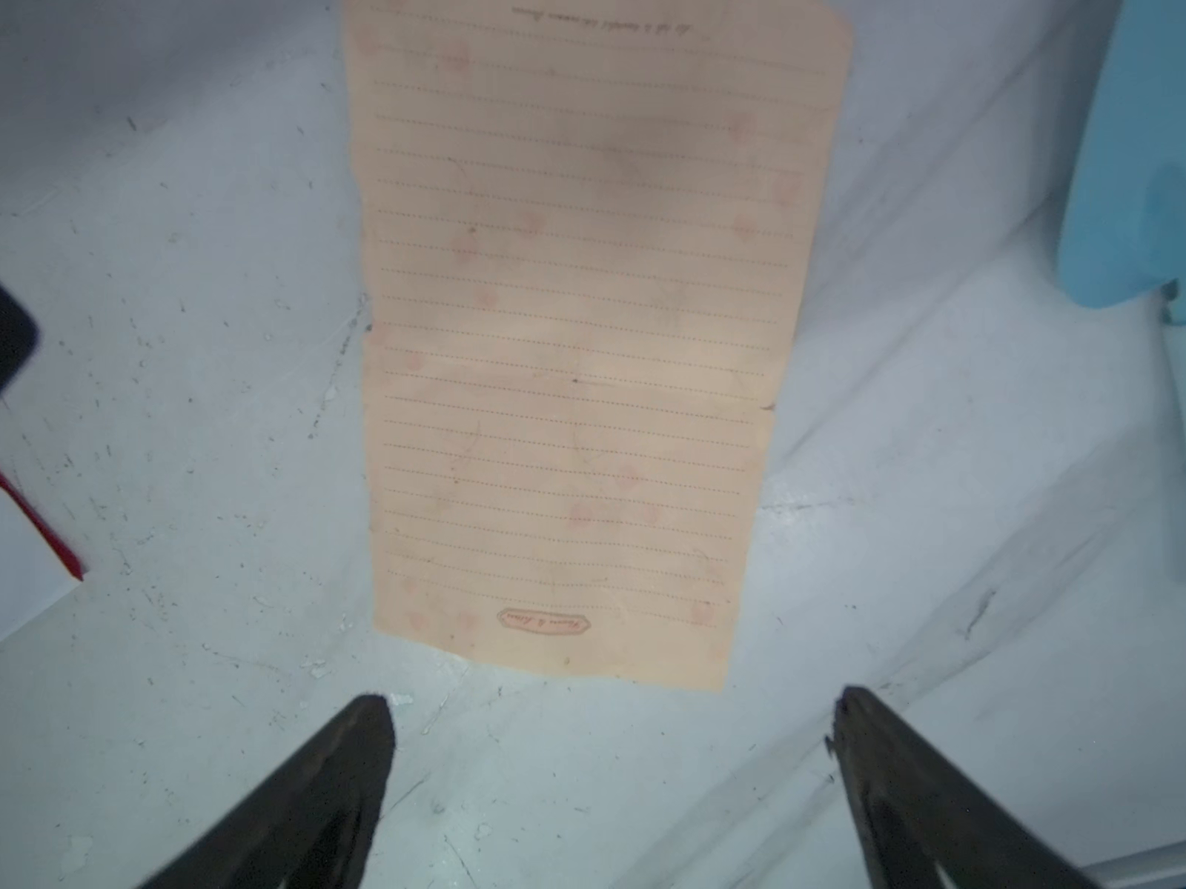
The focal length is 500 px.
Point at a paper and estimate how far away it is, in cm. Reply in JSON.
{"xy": [593, 150], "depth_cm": 15.1}
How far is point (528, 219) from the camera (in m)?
0.157
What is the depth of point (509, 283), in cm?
16.2
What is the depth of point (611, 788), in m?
0.218
